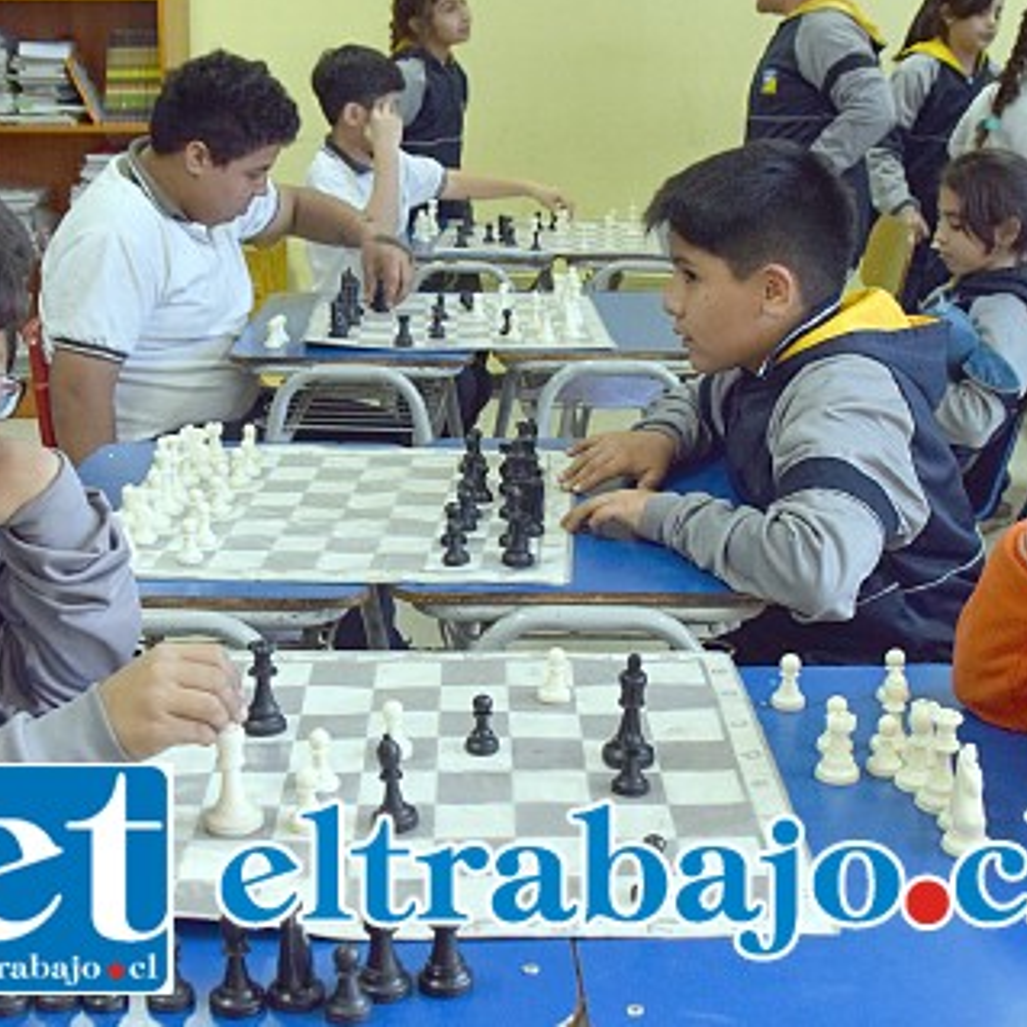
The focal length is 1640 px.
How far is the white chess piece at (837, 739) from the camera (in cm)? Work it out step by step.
Opposite edges: (845, 702), (845, 786)
Physical size ~ 8.8 cm
Size in the image = 786 - 702 = 84 px
Distance = focal length * physical size / size in the image = 1640 * 8.8 / 84 = 171.8 cm
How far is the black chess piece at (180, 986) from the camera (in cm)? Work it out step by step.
Opposite edges: (182, 944), (149, 1007)
Physical size ~ 5.6 cm
Size in the image = sqrt((182 - 149)**2 + (1007 - 944)**2) = 71 px
Distance = focal length * physical size / size in the image = 1640 * 5.6 / 71 = 129.4 cm
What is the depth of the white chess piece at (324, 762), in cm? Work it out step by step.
Opposite edges: (314, 728), (328, 798)
Physical size ~ 7.0 cm
Size in the image = sqrt((328 - 314)**2 + (798 - 728)**2) = 71 px
Distance = focal length * physical size / size in the image = 1640 * 7.0 / 71 = 161.7 cm
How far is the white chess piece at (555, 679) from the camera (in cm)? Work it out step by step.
Opposite edges: (556, 647), (554, 704)
Physical size ~ 6.5 cm
Size in the image = sqrt((556 - 554)**2 + (704 - 647)**2) = 57 px
Distance = focal length * physical size / size in the image = 1640 * 6.5 / 57 = 187.0 cm
